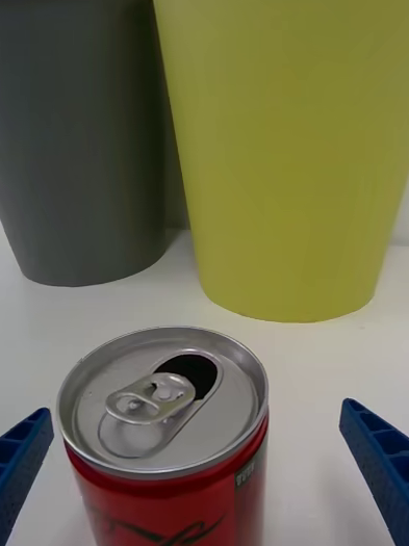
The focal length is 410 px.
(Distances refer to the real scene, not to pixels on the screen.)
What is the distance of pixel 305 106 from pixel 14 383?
24.5 centimetres

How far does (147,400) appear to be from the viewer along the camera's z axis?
9.6cm

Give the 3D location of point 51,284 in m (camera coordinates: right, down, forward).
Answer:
(-0.146, 0.011, 0.387)

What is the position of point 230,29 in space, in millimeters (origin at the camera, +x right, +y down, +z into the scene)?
(14, -129, 224)

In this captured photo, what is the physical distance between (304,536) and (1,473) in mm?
126

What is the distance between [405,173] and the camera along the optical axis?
0.284m

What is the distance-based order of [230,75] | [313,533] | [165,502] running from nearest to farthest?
[165,502] → [313,533] → [230,75]

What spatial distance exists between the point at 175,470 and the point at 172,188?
40.7 cm

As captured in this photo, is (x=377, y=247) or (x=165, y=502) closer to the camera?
(x=165, y=502)

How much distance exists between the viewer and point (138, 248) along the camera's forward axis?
39.4 cm

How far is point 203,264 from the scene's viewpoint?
0.336m

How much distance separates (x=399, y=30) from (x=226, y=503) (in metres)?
0.239

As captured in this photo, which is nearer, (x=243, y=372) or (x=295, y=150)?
(x=243, y=372)

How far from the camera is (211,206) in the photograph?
11.45 inches

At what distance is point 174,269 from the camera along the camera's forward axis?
40.7 centimetres

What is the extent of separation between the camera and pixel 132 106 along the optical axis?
333 millimetres

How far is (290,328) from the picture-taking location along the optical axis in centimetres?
30.5

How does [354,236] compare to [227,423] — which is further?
[354,236]

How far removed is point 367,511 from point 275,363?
0.357 feet

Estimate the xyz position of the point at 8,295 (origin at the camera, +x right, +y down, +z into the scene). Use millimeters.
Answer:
(-181, 21, 372)

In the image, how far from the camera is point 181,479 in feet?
0.260

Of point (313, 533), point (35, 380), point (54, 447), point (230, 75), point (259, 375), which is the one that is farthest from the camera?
point (35, 380)

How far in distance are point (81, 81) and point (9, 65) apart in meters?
0.048
